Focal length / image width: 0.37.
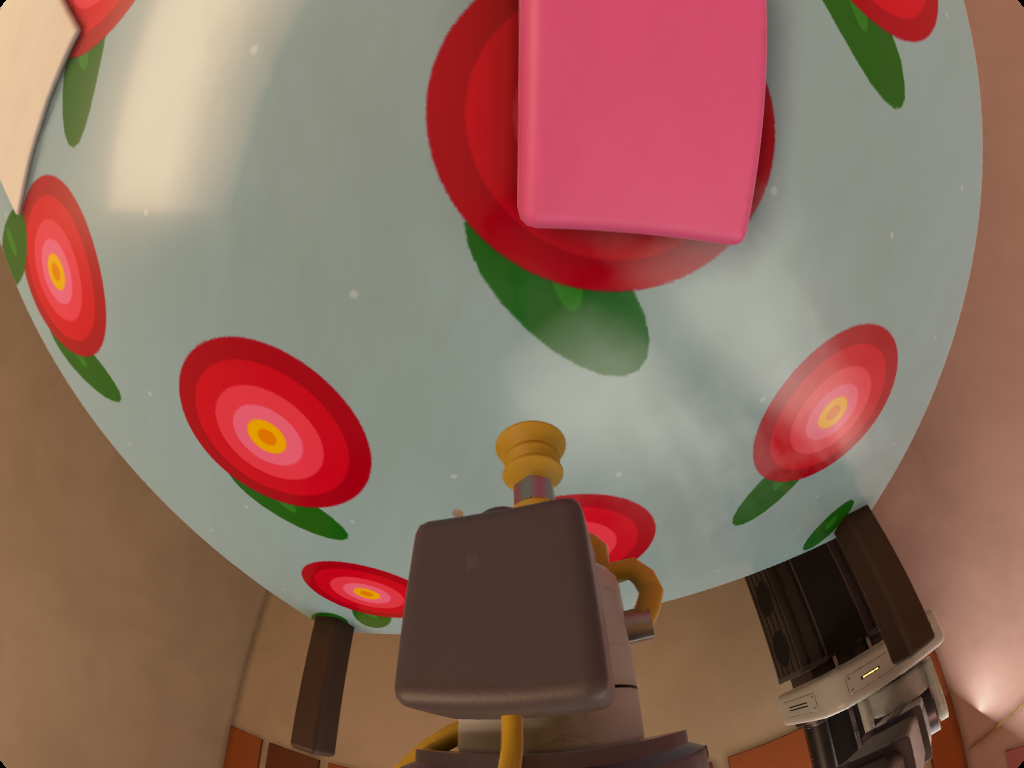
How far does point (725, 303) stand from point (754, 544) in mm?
353

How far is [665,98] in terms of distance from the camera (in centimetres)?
11.3

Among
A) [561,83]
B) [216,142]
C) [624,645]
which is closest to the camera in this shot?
[624,645]

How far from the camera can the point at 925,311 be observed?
19.2 centimetres

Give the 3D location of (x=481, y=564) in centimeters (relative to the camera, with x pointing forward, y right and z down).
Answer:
(5.7, -0.5, 2.9)

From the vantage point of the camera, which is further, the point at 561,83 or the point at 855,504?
the point at 855,504

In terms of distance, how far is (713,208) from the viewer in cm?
14.0

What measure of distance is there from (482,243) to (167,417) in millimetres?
317

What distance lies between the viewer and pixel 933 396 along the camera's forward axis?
25.33 inches

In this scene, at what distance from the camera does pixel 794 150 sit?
0.465ft

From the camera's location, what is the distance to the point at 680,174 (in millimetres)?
132

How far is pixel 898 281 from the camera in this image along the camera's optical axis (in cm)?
18.0

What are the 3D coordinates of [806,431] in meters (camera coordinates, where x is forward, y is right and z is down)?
(0.266, 0.260, 0.042)

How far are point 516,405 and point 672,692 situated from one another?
49.78 inches

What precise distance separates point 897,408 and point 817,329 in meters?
0.211

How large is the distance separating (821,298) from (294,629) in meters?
2.122

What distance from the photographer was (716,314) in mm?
203

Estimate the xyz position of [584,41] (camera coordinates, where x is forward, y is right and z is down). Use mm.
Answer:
(101, 27, -129)

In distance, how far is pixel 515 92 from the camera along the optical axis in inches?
5.38

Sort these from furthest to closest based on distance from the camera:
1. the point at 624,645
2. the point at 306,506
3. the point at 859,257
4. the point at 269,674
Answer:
the point at 269,674 → the point at 306,506 → the point at 859,257 → the point at 624,645

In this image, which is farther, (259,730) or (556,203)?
(259,730)

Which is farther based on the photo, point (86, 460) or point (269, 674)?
point (269, 674)

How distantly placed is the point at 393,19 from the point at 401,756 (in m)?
1.695
